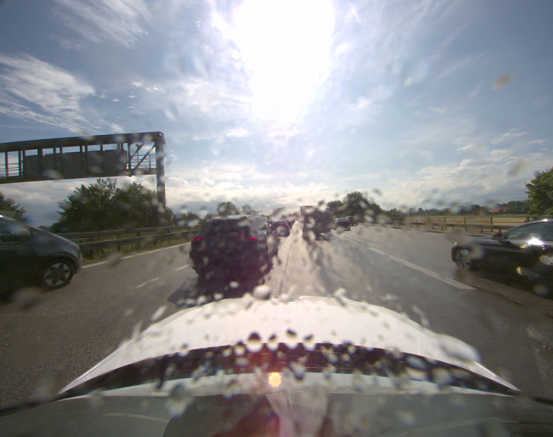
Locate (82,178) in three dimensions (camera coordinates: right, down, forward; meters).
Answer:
(-15.25, -2.91, 15.94)

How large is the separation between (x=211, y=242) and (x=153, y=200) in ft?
159

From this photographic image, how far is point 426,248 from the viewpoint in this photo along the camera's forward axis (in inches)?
356

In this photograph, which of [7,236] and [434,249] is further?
[434,249]

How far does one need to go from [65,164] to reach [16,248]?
1765 cm

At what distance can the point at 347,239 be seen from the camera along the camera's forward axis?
1366 cm

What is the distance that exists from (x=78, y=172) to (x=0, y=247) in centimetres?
1517

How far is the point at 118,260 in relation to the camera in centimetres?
848

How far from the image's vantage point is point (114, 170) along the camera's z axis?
14876mm

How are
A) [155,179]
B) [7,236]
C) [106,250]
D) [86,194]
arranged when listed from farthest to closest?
[86,194], [155,179], [106,250], [7,236]

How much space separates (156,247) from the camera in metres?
12.2

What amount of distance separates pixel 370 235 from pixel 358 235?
3.70ft

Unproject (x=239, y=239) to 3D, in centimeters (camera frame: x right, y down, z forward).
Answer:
(-95, 50, 475)

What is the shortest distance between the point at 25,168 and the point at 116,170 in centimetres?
735

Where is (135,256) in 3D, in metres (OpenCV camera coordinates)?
(-6.57, 1.75, 9.36)

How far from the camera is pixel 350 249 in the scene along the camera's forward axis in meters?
9.56

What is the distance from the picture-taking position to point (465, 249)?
543 cm

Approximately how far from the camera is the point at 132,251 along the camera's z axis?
11.2m

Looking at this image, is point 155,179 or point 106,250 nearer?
point 106,250

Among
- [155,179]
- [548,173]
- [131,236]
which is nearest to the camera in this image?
[131,236]

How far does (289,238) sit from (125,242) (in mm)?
10054

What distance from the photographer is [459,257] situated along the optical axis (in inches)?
221

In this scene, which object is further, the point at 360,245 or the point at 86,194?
the point at 86,194
